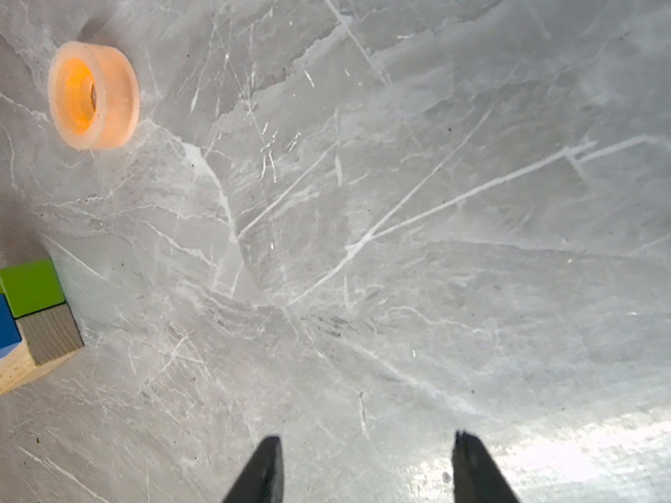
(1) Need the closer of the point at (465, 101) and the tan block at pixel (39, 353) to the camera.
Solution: the point at (465, 101)
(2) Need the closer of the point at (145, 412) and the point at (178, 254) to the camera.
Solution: the point at (178, 254)
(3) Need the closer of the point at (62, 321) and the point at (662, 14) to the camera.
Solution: the point at (662, 14)
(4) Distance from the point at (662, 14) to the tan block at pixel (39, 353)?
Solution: 34.2 cm
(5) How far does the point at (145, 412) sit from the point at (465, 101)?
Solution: 25.0 cm
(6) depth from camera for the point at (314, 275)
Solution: 20.7 cm
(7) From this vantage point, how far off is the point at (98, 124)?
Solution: 23.8 cm
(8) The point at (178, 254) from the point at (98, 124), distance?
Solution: 7.2 cm
